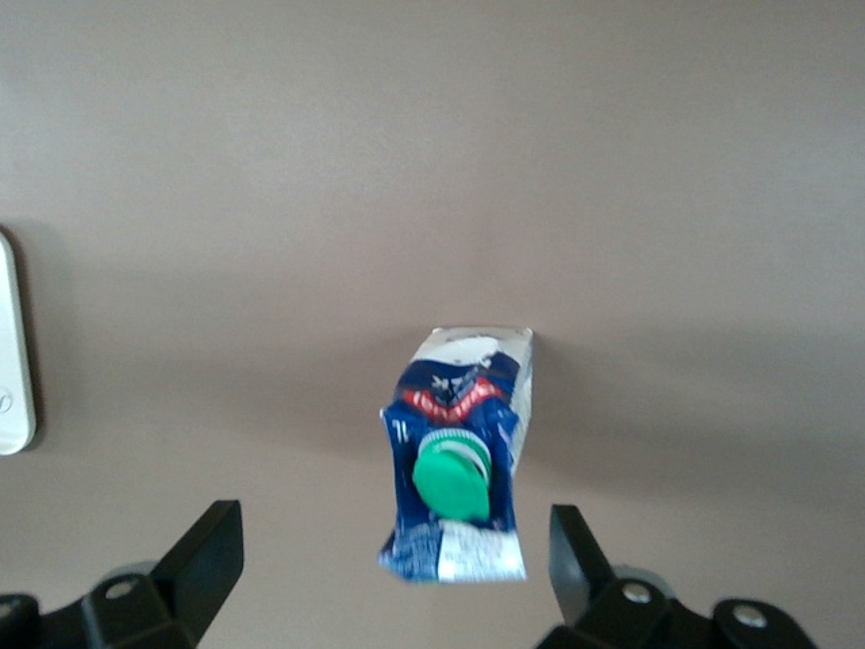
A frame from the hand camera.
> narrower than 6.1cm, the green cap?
Yes
